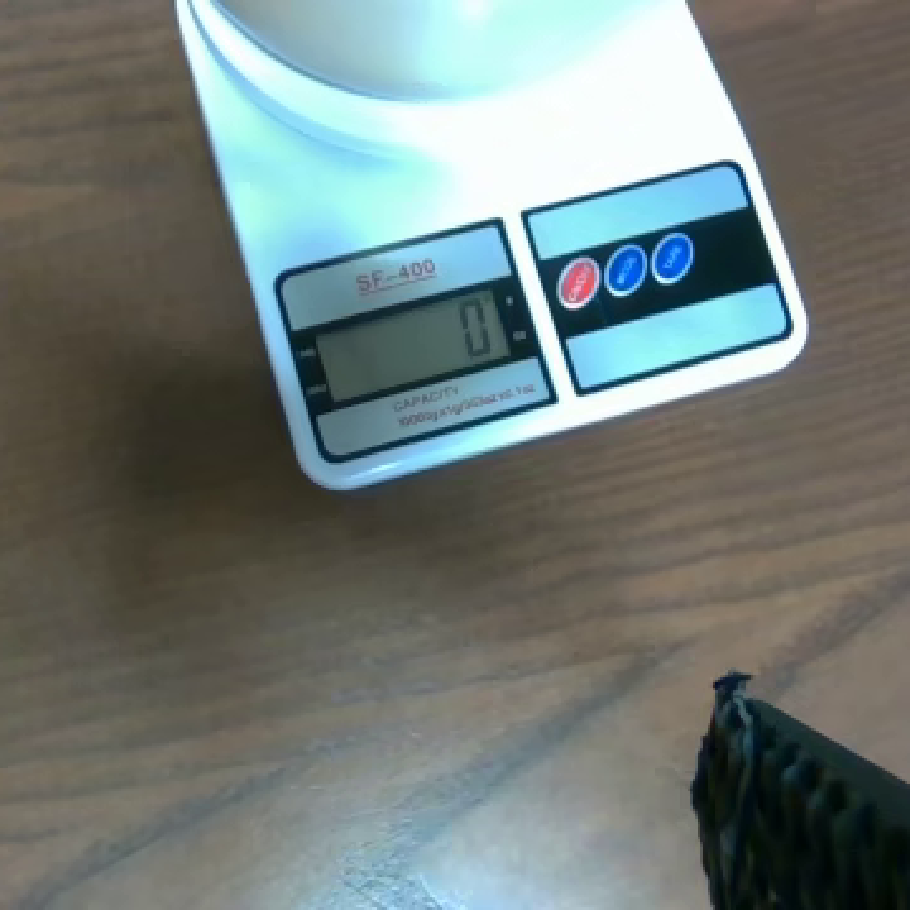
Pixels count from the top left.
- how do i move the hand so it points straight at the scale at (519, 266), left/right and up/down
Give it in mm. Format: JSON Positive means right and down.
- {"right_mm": 52, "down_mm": -19}
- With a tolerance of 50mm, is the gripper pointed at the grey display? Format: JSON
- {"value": true}
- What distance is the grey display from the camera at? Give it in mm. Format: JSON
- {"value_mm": 227}
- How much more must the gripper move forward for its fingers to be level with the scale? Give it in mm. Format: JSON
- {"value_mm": 160}
